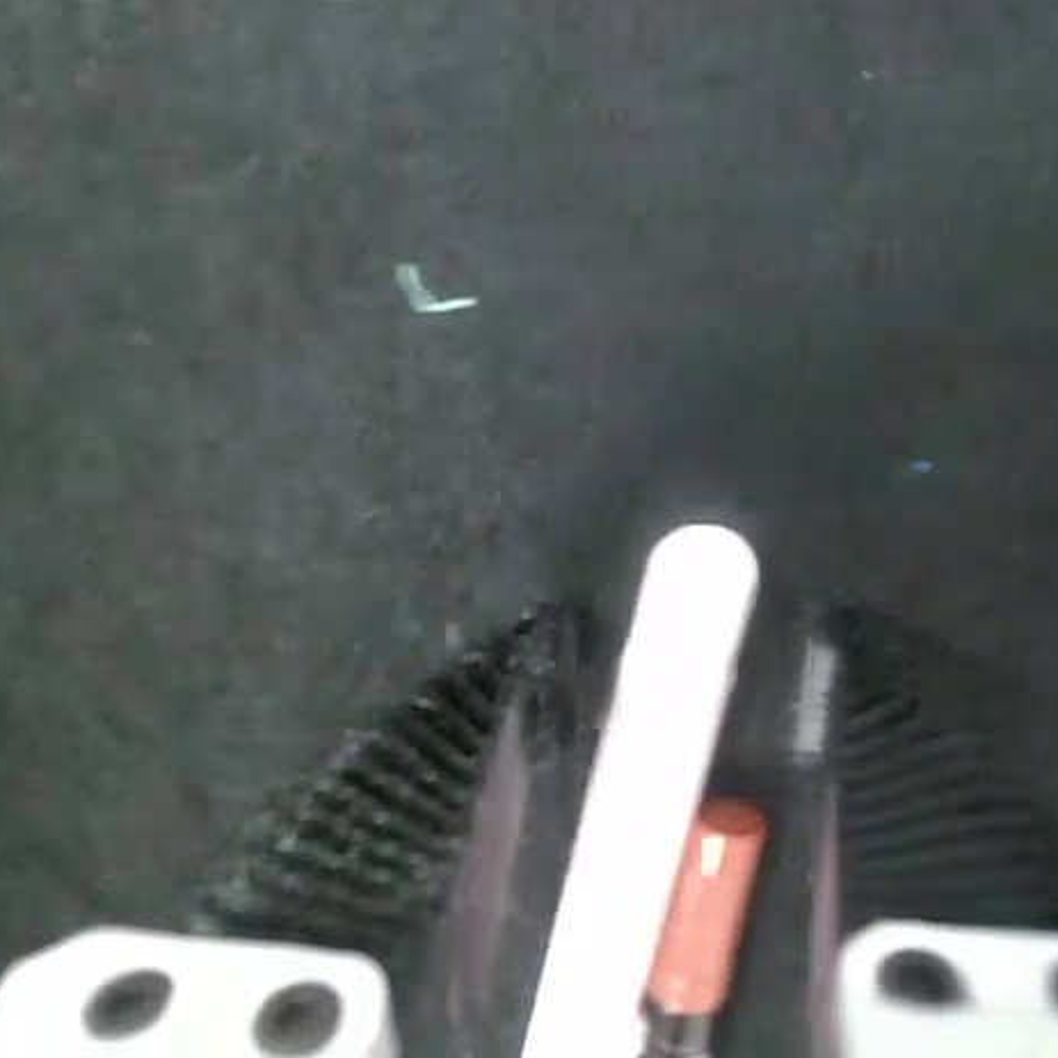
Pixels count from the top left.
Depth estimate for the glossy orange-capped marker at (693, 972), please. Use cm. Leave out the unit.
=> 12.8
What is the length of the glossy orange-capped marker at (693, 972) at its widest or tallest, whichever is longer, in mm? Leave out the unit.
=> 28
